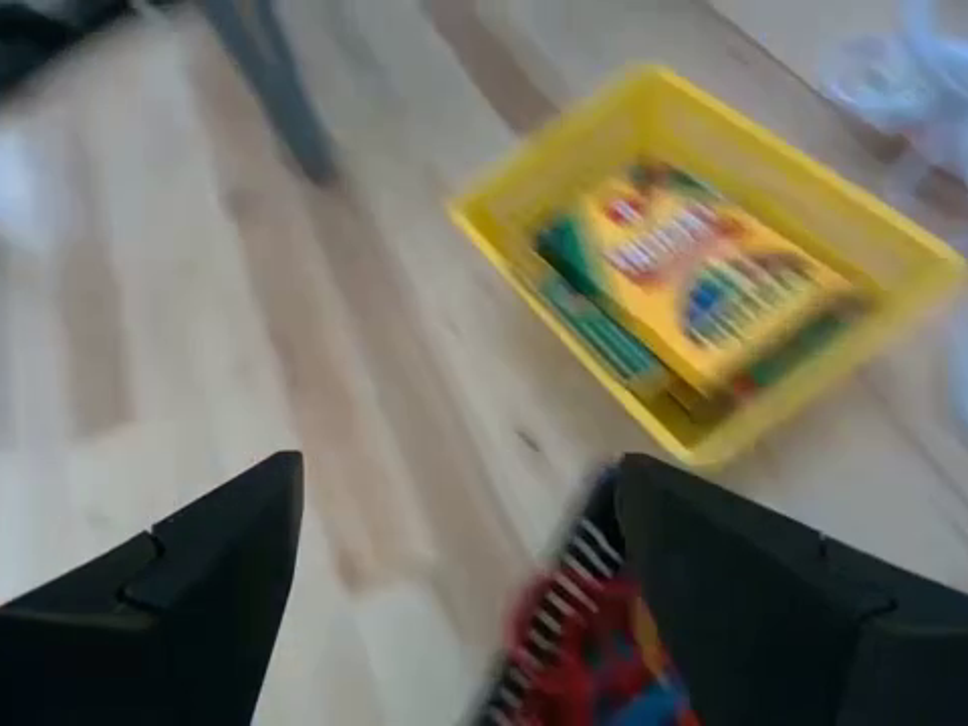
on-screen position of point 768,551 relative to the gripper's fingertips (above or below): below
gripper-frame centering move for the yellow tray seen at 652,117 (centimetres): 11 right, 6 up
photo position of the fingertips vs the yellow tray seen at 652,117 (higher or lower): lower
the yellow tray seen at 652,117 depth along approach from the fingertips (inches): 9
